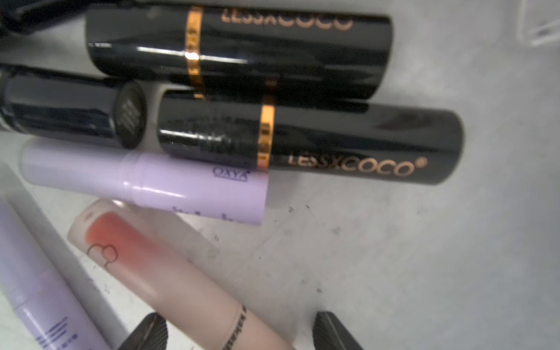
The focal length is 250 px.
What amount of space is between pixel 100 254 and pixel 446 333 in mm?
125

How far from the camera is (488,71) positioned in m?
0.084

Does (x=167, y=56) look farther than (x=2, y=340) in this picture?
No

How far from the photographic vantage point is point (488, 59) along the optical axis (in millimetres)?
84

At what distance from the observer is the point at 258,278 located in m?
0.095

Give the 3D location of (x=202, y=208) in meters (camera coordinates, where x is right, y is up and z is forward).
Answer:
(-0.025, -0.010, 0.075)

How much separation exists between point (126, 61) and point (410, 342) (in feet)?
0.430

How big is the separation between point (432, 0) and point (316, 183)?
5.8cm

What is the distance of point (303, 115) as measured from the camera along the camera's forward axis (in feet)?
0.226

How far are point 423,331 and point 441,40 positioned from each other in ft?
0.302

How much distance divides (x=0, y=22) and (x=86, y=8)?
27 mm

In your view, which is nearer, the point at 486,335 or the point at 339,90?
the point at 339,90

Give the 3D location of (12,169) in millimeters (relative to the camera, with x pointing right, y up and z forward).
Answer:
(-106, 2, 83)

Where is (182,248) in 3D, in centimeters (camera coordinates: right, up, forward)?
(-3.8, -2.7, 9.2)

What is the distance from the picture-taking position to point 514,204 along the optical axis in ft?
0.304

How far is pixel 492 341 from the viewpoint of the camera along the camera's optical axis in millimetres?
102

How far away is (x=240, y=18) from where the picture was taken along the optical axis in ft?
0.211

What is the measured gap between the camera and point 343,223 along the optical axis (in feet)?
0.302

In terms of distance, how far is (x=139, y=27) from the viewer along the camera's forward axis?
0.063 meters

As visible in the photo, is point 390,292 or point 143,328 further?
point 390,292
